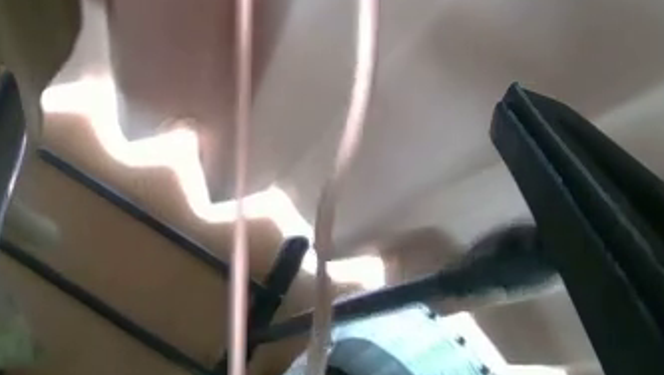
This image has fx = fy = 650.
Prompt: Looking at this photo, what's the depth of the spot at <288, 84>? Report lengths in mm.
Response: 794mm.

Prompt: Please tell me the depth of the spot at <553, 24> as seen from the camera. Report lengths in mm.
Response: 506mm.

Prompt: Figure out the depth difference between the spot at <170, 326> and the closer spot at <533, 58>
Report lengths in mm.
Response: 479mm.

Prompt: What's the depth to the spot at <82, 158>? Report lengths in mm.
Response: 1038mm.

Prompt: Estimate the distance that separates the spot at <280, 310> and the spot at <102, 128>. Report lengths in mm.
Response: 426mm.

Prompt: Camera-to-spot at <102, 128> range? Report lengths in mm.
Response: 1056mm.

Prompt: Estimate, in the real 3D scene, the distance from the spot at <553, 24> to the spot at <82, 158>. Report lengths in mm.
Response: 786mm.

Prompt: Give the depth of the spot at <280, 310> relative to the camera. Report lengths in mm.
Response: 1107mm.

